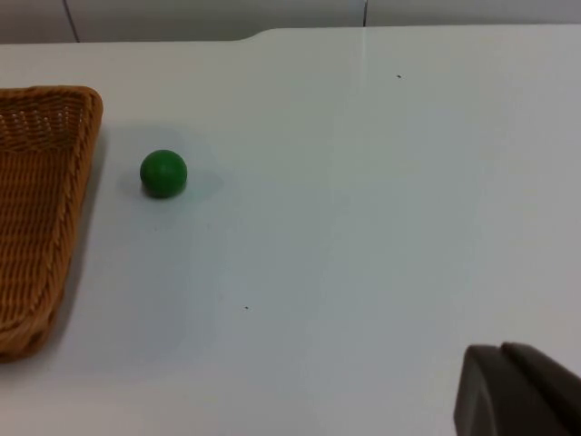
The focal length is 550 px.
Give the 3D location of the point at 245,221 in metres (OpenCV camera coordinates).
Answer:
(-0.042, -0.012, 0.522)

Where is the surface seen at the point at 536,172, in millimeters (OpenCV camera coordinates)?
(249, -62, 561)

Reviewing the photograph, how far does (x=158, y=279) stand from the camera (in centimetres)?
47.8

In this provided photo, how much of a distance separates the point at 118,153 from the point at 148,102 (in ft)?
0.30

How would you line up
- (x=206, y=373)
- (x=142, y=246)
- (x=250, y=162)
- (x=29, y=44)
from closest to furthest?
(x=206, y=373)
(x=142, y=246)
(x=250, y=162)
(x=29, y=44)

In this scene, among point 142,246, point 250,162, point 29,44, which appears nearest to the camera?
point 142,246

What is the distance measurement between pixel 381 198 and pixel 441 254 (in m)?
0.08

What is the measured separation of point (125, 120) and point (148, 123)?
1.04 inches

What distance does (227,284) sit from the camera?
1.554ft

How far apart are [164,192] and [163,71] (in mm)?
231

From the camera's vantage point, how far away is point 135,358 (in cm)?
42.9

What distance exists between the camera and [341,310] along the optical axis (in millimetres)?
455

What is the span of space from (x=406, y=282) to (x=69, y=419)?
0.926ft

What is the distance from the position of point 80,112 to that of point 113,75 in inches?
5.15

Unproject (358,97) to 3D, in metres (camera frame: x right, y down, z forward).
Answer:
(0.080, -0.160, 0.650)

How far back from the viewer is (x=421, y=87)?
0.66m

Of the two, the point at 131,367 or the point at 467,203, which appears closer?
the point at 131,367

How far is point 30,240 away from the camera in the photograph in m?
0.50

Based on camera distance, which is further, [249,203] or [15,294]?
[249,203]

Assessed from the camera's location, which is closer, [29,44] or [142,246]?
[142,246]

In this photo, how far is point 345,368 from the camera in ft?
1.38

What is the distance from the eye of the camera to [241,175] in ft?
1.85

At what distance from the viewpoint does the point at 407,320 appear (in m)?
0.45
